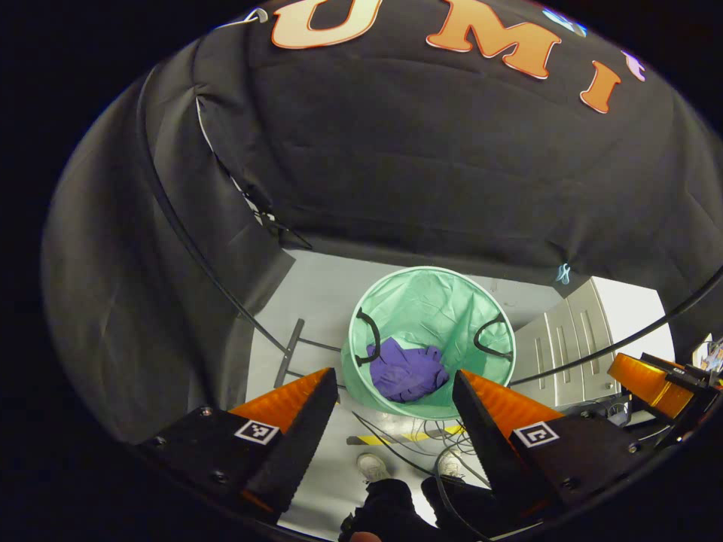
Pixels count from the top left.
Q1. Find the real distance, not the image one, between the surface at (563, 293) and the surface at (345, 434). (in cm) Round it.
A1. roughly 136 cm

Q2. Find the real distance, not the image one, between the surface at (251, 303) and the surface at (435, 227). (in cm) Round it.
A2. roughly 87 cm

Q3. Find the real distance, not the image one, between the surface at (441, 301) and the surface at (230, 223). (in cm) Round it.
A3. roughly 80 cm

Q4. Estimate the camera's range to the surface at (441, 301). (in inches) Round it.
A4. roughly 26 in

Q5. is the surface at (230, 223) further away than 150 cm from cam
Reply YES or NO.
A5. NO

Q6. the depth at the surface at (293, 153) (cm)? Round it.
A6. roughly 70 cm

